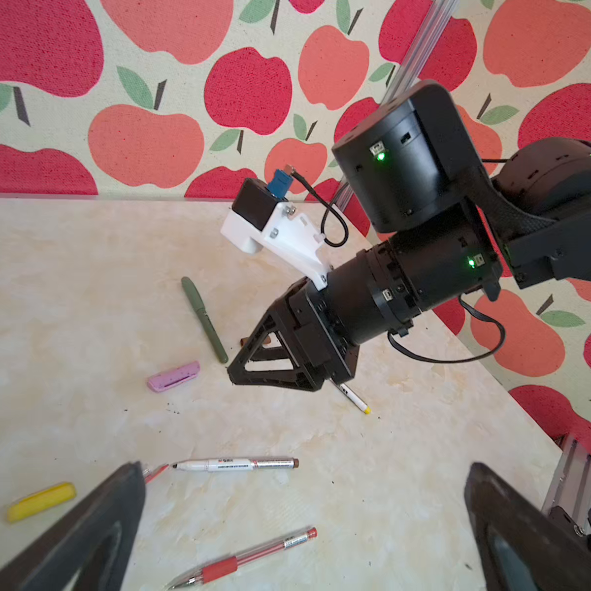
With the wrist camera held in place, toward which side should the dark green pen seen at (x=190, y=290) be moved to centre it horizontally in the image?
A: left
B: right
B
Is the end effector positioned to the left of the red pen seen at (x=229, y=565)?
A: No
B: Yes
A
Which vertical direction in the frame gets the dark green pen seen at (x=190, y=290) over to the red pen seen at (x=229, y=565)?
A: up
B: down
B
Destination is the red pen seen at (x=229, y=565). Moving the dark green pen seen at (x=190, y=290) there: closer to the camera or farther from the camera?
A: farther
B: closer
B
